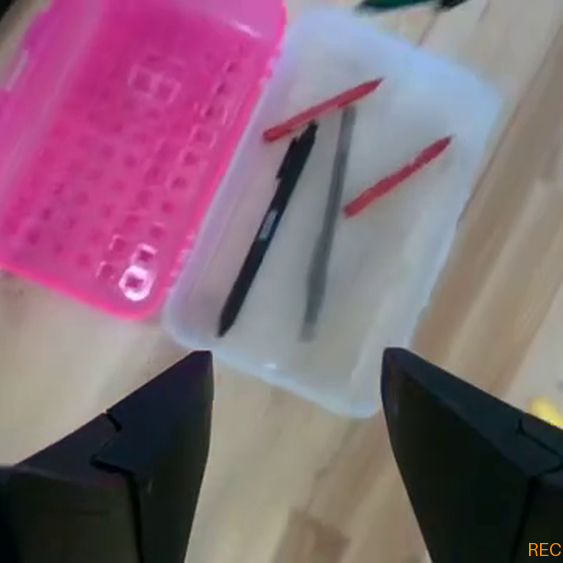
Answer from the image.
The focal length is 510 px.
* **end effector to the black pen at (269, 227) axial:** 21 cm
